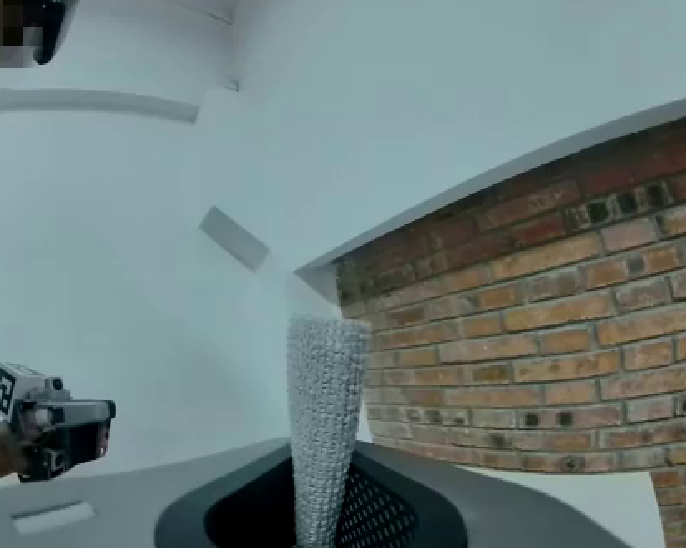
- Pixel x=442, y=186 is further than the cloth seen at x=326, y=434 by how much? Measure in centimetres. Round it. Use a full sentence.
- From the camera, pixel x=442, y=186 is more distant than the cloth seen at x=326, y=434 by 40 centimeters.
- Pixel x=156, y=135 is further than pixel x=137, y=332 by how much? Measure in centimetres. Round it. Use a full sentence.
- From the camera, pixel x=156, y=135 is more distant than pixel x=137, y=332 by 20 centimeters.
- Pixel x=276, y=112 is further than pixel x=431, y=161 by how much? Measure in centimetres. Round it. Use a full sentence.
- From the camera, pixel x=276, y=112 is more distant than pixel x=431, y=161 by 32 centimeters.
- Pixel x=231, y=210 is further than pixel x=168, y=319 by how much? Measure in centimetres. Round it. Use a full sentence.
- From the camera, pixel x=231, y=210 is more distant than pixel x=168, y=319 by 15 centimeters.
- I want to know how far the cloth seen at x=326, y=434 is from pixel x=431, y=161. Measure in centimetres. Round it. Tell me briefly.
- Straight-line distance, the cloth seen at x=326, y=434 to pixel x=431, y=161: 52 centimeters.
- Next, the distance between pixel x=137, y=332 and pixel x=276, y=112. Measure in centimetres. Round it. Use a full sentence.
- The segment joining pixel x=137, y=332 and pixel x=276, y=112 has a length of 81 centimeters.
